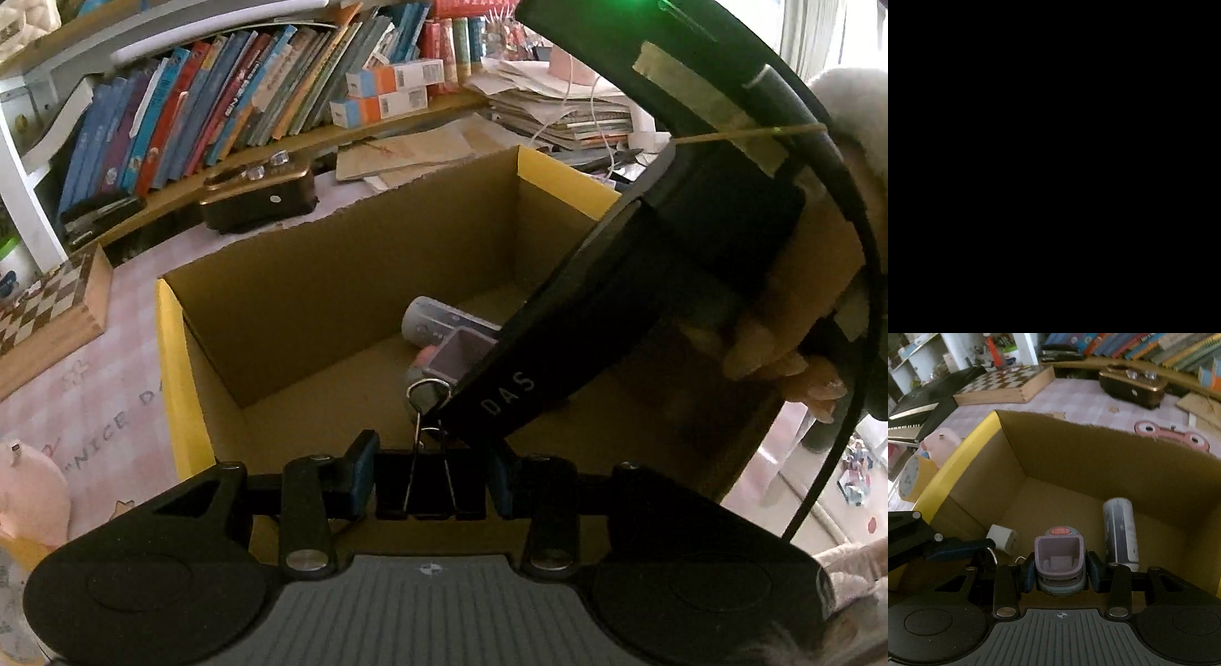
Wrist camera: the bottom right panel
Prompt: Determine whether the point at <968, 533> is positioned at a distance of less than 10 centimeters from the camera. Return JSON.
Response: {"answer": false}

